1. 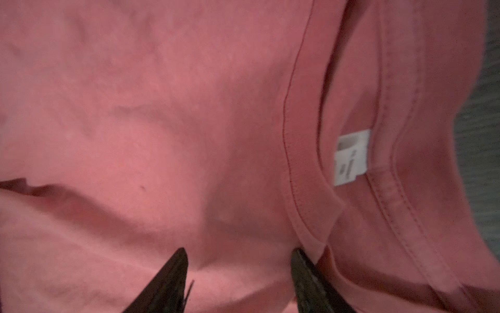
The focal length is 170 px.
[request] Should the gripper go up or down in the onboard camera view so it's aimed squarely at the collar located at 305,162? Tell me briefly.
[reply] That's a move up.
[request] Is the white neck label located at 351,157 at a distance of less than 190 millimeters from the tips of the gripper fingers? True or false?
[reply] true
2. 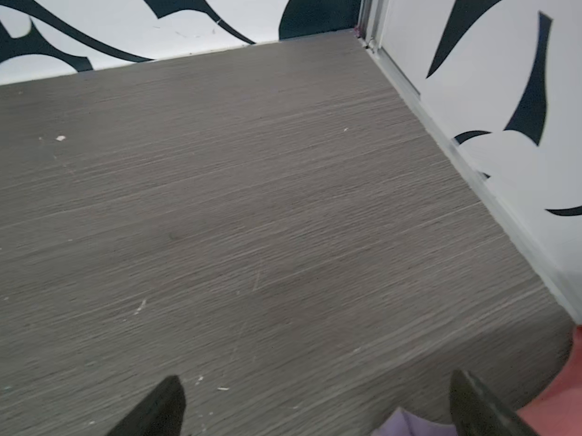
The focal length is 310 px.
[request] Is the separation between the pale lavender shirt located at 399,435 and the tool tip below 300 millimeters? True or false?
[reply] true
